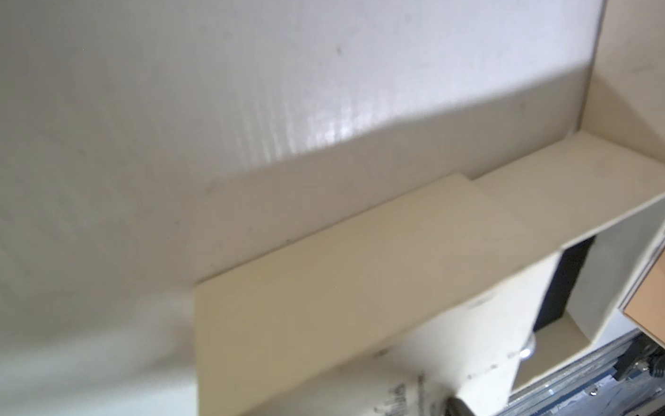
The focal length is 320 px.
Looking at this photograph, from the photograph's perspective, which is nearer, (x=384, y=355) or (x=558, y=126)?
(x=384, y=355)

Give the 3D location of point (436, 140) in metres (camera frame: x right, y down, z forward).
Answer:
(0.026, -0.016, 0.080)

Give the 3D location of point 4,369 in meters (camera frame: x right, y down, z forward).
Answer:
(-0.074, 0.035, 0.072)

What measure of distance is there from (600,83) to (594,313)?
72 mm

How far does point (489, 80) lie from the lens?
0.253ft

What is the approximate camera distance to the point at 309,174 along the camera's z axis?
0.242 feet

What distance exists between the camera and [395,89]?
0.070m

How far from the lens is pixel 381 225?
0.079 metres

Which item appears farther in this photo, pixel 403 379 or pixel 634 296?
pixel 634 296

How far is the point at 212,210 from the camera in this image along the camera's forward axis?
7.1cm

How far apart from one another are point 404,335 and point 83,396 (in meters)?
0.087

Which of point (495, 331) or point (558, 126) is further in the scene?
point (558, 126)

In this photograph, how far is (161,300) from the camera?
0.255 feet

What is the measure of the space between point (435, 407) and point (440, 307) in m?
0.040

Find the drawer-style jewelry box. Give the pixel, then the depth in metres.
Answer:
[335, 296], 0.066 metres

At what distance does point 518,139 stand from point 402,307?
0.061m

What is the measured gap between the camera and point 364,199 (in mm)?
82

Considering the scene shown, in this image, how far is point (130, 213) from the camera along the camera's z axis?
65 mm
